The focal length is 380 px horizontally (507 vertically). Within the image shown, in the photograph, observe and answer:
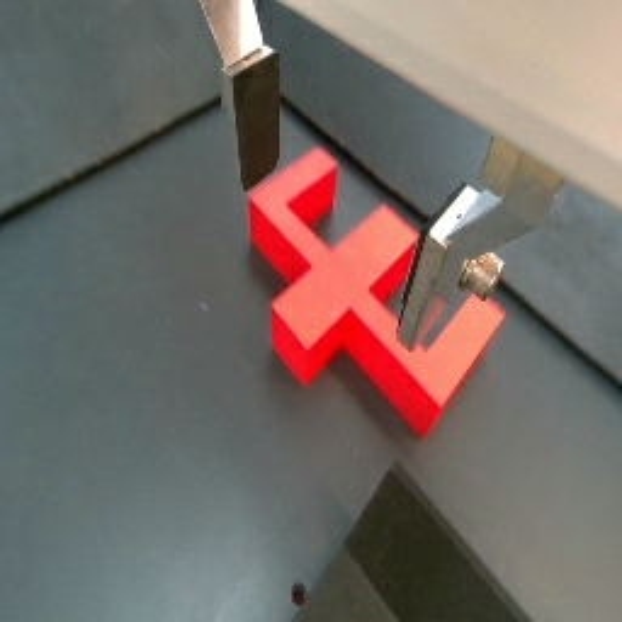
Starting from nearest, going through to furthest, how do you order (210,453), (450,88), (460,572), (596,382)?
(450,88)
(460,572)
(210,453)
(596,382)

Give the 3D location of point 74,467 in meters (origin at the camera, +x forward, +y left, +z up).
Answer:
(0.194, 0.118, -0.059)

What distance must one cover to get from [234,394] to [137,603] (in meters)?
0.087

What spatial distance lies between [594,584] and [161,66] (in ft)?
1.271

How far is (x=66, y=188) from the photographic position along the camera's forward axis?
0.950 ft

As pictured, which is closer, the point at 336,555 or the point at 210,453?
the point at 336,555

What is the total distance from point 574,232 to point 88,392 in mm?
307

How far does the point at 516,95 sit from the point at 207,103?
0.332 metres

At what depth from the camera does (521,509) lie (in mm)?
198

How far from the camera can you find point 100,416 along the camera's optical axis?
20.7cm

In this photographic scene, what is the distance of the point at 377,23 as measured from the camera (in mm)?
71

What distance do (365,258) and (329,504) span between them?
4.27 inches

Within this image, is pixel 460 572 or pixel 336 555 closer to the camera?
pixel 460 572

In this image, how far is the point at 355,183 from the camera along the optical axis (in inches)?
12.32

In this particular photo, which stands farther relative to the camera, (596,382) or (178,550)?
(596,382)

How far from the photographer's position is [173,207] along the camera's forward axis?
0.286m

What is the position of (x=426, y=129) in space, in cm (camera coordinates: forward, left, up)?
(29.1, -9.4, 10.6)

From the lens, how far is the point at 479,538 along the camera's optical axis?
7.49 inches

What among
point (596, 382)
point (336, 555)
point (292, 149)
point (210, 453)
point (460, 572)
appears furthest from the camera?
point (292, 149)

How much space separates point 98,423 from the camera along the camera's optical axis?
0.206 meters

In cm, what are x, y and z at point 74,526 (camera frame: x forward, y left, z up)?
(18.1, 11.1, -7.7)

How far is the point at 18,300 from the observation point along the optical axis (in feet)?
0.786

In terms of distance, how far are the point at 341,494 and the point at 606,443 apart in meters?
0.158
